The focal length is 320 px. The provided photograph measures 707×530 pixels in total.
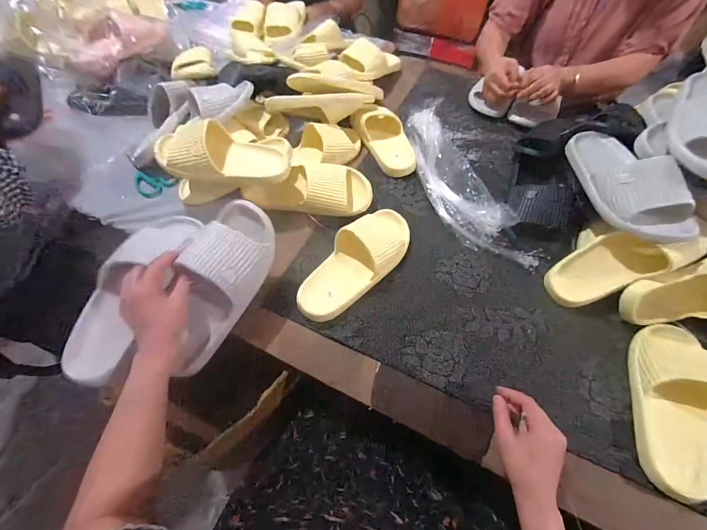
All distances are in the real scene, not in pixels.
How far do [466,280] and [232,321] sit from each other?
0.406 metres

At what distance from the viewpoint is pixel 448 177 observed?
0.698 m

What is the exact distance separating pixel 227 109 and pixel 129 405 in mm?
604

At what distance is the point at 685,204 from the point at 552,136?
0.315 meters

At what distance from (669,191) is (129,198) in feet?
3.422

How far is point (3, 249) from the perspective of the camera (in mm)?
513

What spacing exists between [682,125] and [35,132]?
1.200 metres

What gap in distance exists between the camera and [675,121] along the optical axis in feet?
1.690

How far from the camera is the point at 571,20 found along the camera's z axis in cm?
86.3

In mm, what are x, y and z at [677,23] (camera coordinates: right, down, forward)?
(756, -564, 738)

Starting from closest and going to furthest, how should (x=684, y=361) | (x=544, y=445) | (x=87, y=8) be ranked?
(x=544, y=445) < (x=684, y=361) < (x=87, y=8)

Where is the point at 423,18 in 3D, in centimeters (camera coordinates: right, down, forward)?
(44.9, -158.0, 202.0)

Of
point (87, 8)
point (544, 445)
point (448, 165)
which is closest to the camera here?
point (544, 445)

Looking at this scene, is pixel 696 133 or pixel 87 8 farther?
pixel 87 8

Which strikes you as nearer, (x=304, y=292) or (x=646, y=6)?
(x=304, y=292)

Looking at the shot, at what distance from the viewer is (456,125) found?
79.1 centimetres

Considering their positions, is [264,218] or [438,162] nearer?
[264,218]

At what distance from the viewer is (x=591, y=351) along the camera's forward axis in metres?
0.508

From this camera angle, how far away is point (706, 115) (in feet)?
1.602

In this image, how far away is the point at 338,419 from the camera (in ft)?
1.682

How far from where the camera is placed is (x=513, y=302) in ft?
1.817

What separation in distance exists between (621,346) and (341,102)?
0.721 meters

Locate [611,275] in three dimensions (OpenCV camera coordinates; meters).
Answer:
(0.428, 0.017, 0.524)
